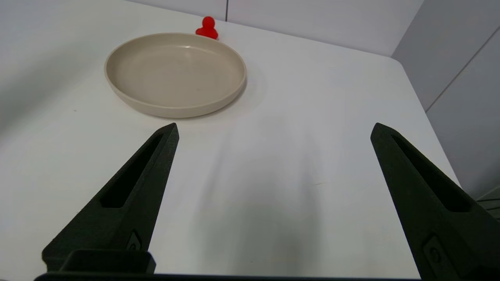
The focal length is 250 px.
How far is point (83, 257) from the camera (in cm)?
6.0
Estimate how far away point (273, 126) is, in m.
0.370
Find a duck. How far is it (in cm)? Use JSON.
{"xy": [207, 28], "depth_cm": 50.1}
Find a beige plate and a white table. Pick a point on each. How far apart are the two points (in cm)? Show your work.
Beige plate: pixel (175, 74), depth ≈ 41.7 cm
White table: pixel (332, 117), depth ≈ 40.5 cm
Offset in the image plane ≈ 26.6 cm
Depth offset = 41.7 - 40.5 = 1.2 cm
Straight-line distance = sqrt(offset in the image plane^2 + depth offset^2) = sqrt(26.6^2 + 1.2^2) = 26.6 cm
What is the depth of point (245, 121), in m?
0.370
